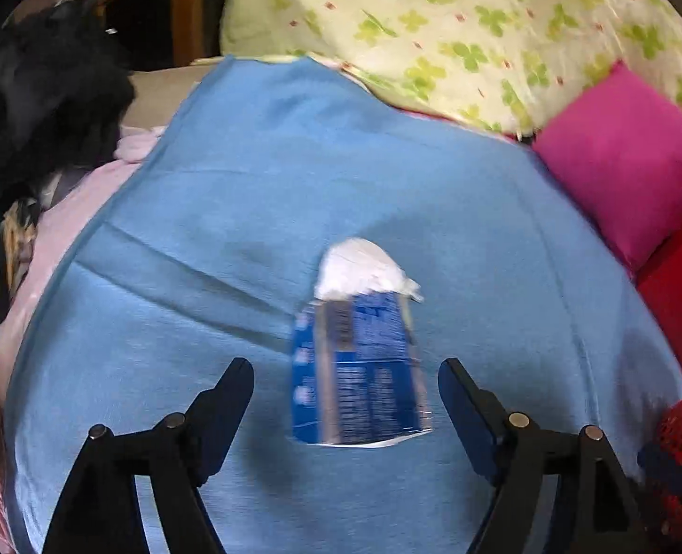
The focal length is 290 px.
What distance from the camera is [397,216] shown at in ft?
0.879

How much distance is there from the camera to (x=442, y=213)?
0.280 m

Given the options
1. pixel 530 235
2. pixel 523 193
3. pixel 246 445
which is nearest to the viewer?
pixel 246 445

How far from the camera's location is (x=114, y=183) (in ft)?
0.958

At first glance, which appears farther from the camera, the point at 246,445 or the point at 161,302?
the point at 161,302

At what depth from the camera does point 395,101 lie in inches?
20.04

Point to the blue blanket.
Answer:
(298, 175)

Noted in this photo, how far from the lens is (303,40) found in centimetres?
56.7

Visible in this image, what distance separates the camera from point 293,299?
0.663 ft

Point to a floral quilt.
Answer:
(439, 34)

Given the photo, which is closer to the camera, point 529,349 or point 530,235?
point 529,349

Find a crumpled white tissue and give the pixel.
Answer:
(359, 269)

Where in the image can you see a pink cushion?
(627,161)

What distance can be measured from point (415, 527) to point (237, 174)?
0.351 meters

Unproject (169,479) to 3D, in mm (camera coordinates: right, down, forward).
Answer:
(-40, 46, 45)

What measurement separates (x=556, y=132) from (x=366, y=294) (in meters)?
0.561

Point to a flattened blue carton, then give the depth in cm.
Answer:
[359,372], 14.2 cm

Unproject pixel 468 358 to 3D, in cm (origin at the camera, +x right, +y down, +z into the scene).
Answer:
(9.0, 5.7, 18.4)

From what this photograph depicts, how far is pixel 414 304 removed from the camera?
0.209 meters

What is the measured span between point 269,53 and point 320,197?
67.9 cm

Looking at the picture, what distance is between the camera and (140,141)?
34.8 cm

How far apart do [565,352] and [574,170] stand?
387 millimetres
